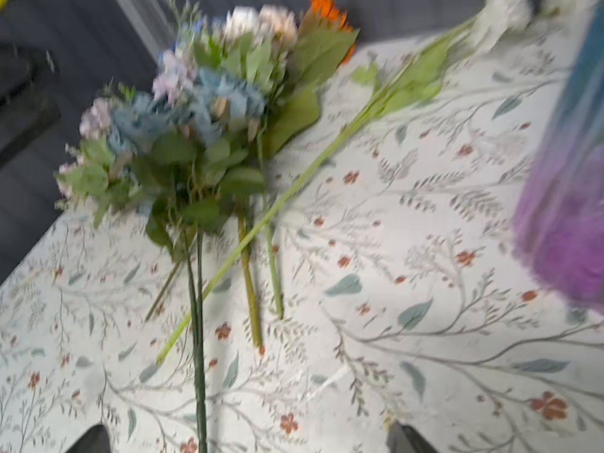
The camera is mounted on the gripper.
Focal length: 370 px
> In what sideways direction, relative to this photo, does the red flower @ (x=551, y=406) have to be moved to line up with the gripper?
Left.
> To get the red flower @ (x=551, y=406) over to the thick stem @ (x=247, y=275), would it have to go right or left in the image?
Left.
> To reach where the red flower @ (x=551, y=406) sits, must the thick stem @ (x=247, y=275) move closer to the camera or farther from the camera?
Closer.
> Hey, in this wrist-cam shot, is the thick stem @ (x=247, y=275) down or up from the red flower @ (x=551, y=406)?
Up.
